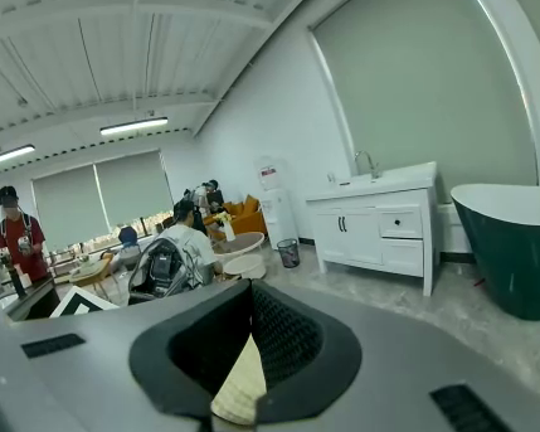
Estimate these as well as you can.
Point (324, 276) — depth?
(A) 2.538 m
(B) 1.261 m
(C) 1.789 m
(C)
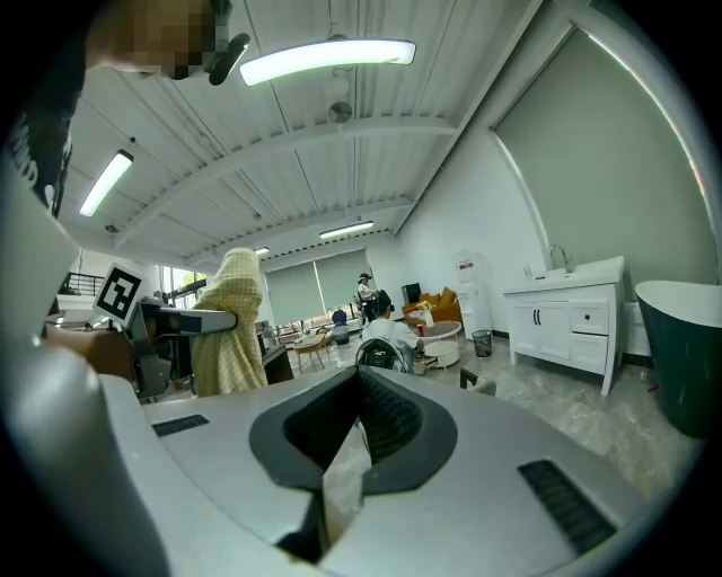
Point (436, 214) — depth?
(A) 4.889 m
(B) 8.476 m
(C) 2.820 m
(C)
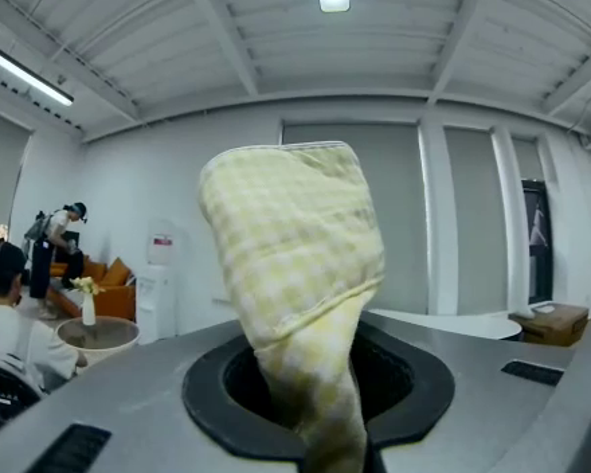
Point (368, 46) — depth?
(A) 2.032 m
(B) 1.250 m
(B)
